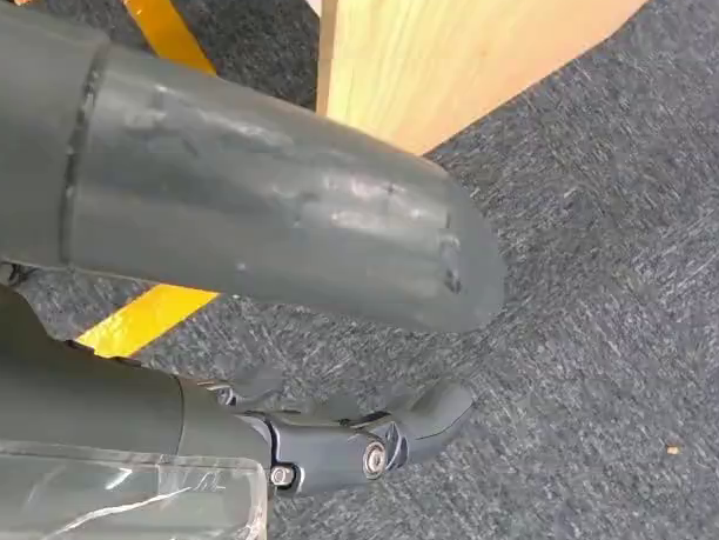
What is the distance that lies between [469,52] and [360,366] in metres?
0.410

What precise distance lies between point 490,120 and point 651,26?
12.12 inches

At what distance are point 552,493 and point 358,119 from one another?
57.1cm

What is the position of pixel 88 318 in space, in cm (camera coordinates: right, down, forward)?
(-35.3, 6.3, 64.5)

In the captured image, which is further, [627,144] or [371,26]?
[627,144]

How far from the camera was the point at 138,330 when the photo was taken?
650 millimetres

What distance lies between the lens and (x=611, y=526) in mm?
694

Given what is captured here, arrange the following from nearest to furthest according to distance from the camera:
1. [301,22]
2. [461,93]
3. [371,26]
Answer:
[371,26] → [461,93] → [301,22]

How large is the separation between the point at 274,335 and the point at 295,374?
0.058m

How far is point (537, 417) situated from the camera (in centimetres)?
70.3

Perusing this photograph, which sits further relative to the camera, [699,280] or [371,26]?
[699,280]

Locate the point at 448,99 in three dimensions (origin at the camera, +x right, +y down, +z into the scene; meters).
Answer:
(0.092, -0.178, 0.534)

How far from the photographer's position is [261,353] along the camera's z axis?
0.667 metres

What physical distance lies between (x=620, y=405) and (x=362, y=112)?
0.572 metres

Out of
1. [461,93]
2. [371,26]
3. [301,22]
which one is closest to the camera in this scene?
[371,26]

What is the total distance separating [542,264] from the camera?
0.729m

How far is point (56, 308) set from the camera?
2.104 ft

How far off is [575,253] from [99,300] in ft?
2.150

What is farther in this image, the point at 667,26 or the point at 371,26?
the point at 667,26

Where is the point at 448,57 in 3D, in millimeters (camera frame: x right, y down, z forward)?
(71, -171, 410)

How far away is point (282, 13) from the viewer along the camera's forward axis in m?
0.719

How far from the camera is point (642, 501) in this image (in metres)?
0.702

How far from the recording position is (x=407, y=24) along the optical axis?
12.12 inches
